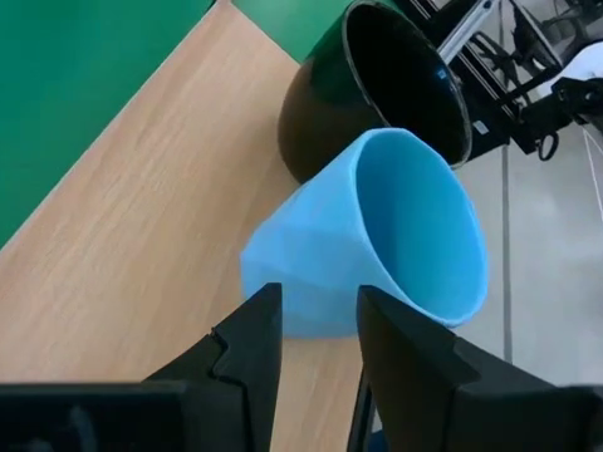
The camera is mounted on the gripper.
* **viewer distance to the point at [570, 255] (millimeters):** 2553
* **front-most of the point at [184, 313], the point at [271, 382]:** point at [271, 382]
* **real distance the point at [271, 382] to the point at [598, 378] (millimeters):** 2746
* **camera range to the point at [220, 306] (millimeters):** 205
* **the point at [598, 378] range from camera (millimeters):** 2192
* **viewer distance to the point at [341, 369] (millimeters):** 240
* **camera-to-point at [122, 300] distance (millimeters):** 177
